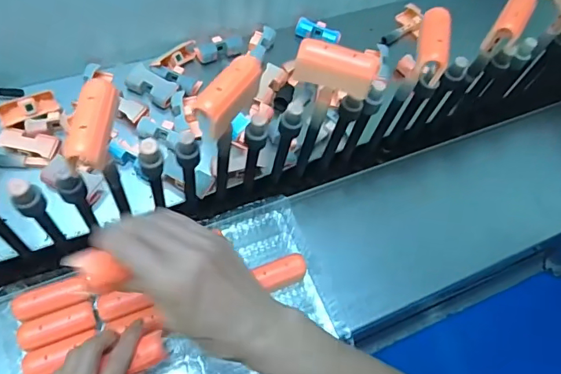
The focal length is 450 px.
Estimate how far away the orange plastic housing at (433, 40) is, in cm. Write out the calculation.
Endpoints: (436, 7), (432, 83)
True size ≈ 7.8 cm
Size in the image = √((436 − 432)² + (83 − 7)²) = 76 px
Distance from the camera = focal length × true size / size in the image = 450 × 7.8 / 76 = 46.2 cm
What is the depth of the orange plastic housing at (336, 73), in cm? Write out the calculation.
Endpoints: (296, 55), (377, 78)
True size ≈ 8.1 cm
Size in the image = √((377 − 296)² + (78 − 55)²) = 84 px
Distance from the camera = focal length × true size / size in the image = 450 × 8.1 / 84 = 43.4 cm
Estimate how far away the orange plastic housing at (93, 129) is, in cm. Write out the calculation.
Endpoints: (99, 76), (82, 166)
True size ≈ 7.4 cm
Size in the image = √((99 − 82)² + (166 − 76)²) = 92 px
Distance from the camera = focal length × true size / size in the image = 450 × 7.4 / 92 = 36.2 cm
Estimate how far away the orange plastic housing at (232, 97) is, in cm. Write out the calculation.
Endpoints: (260, 61), (200, 125)
True size ≈ 7.9 cm
Size in the image = √((260 − 200)² + (125 − 61)²) = 88 px
Distance from the camera = focal length × true size / size in the image = 450 × 7.9 / 88 = 40.4 cm
